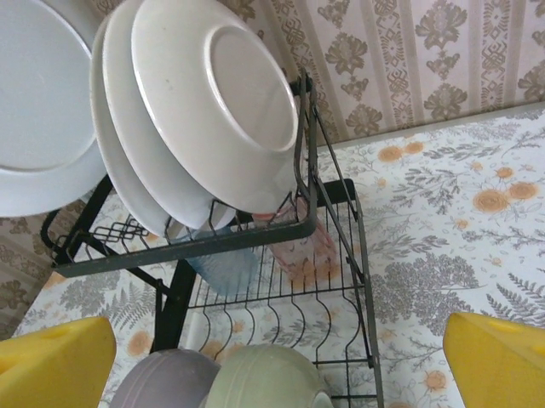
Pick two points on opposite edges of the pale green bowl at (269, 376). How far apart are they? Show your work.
Physical size ≈ 9.3 cm
Edge pixels: (216, 376), (318, 376)
Size in pixels = 318 − 216 = 102 px
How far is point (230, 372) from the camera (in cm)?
27.7
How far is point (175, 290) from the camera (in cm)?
48.7
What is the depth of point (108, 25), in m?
0.199
